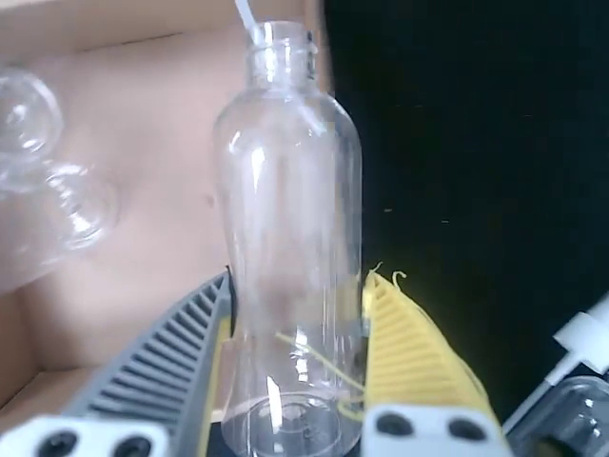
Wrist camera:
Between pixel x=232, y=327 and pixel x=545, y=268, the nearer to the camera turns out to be pixel x=232, y=327.
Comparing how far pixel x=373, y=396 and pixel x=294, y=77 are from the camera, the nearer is pixel x=373, y=396.
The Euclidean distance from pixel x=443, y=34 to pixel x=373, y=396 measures 0.160 metres.
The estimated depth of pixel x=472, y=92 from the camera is 0.195 metres.
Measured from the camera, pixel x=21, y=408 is 0.188 metres away.
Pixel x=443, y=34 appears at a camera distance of 0.191 metres.
